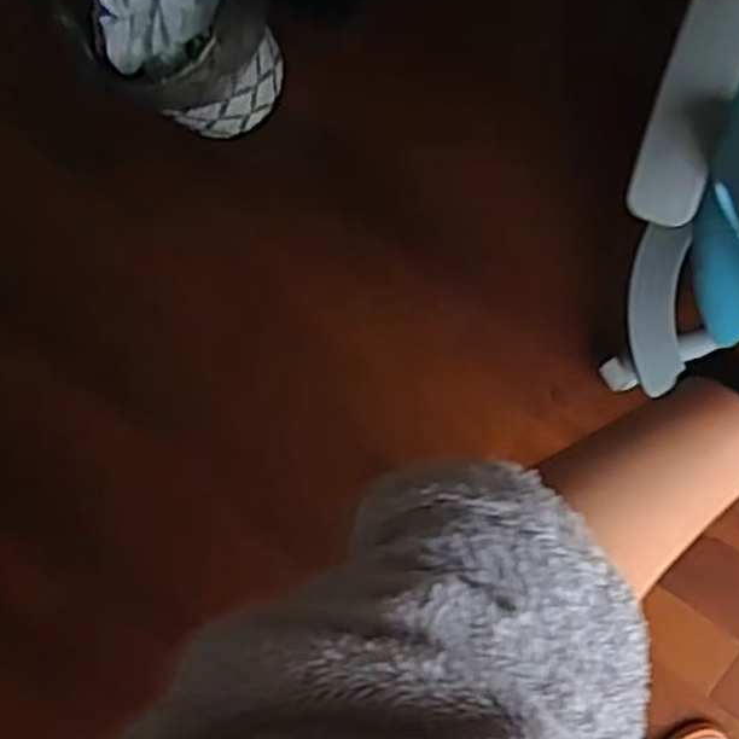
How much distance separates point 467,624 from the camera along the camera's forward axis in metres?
0.26

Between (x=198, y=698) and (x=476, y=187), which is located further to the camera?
(x=476, y=187)

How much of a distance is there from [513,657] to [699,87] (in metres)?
0.56

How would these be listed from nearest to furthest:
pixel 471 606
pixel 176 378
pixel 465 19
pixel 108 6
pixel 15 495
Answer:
pixel 471 606
pixel 108 6
pixel 465 19
pixel 176 378
pixel 15 495

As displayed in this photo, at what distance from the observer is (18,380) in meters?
2.12

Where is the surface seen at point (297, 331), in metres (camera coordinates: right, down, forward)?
(-0.109, -0.057, 1.428)

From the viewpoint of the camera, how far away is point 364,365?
139.2 centimetres

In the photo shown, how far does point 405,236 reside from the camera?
1393mm

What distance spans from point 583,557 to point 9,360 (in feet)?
7.00

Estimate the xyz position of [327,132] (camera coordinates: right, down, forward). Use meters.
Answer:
(-0.059, -0.357, 1.406)

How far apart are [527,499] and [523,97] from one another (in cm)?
114.6

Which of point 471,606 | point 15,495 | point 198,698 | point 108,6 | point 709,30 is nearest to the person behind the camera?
point 198,698

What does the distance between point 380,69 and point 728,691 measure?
1038mm

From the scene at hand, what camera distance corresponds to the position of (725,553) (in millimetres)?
1173

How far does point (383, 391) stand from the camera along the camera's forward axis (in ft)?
4.52

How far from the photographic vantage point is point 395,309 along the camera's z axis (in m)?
1.38

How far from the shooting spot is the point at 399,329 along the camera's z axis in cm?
138.2

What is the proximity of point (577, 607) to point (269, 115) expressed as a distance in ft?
4.01

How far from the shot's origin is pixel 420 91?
1.38m

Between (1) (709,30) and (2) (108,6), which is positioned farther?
(2) (108,6)

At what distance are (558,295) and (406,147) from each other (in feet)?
1.06

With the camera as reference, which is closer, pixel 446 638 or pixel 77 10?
pixel 446 638

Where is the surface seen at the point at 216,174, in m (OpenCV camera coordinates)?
(-0.229, -0.295, 1.431)
